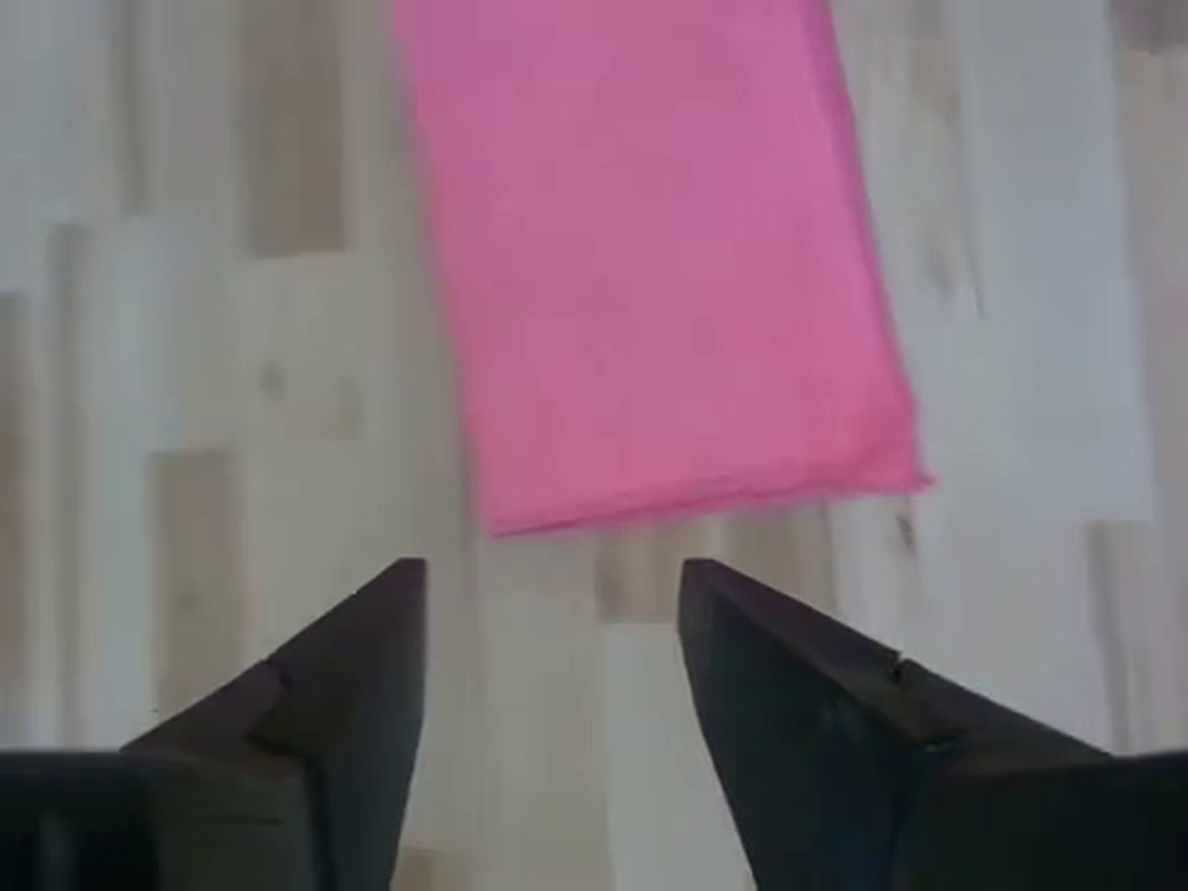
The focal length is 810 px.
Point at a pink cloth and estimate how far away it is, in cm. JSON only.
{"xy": [681, 374], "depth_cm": 28.1}
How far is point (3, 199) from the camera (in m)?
0.348
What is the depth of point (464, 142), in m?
0.304
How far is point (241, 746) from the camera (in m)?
0.059
